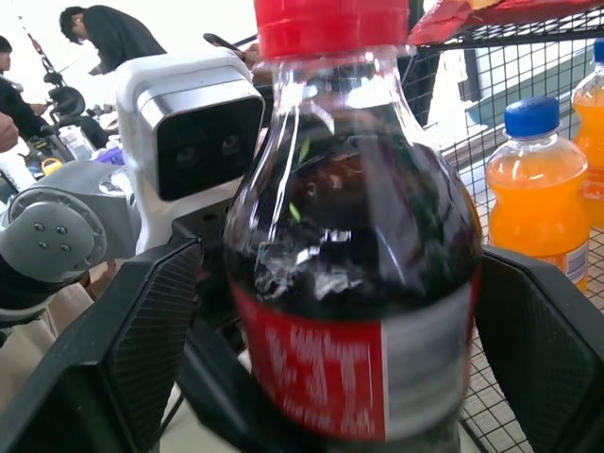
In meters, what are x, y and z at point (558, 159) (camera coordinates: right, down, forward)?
(0.153, -0.039, 0.217)

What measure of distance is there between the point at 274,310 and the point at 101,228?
163 mm

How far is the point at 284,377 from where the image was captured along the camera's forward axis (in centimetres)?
7.7

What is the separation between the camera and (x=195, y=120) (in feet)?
0.372

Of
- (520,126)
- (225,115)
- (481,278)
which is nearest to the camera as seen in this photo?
(481,278)

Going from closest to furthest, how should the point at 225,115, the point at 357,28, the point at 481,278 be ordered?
1. the point at 357,28
2. the point at 481,278
3. the point at 225,115

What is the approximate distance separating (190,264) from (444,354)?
2.26 inches

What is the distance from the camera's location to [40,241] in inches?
7.91

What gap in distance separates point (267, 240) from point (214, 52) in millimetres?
82

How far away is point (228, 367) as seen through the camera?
0.097 metres

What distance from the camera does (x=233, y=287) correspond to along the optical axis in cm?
8.6

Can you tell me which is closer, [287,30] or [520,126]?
[287,30]

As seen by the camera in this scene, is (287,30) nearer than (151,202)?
Yes

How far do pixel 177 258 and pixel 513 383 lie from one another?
7.2 centimetres

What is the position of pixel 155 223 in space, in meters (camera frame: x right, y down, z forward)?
(-0.055, -0.001, 0.143)

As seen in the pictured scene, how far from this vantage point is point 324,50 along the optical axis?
0.062 m

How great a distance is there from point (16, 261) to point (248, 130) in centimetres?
17.3

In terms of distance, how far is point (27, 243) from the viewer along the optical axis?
0.202 meters

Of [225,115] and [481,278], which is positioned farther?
[225,115]

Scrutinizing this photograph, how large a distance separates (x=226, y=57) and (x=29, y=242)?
15.8 centimetres

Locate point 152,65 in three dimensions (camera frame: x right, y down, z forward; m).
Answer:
(-0.043, -0.048, 0.110)

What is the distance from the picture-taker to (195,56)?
0.391 feet

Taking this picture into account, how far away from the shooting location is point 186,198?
0.453 ft
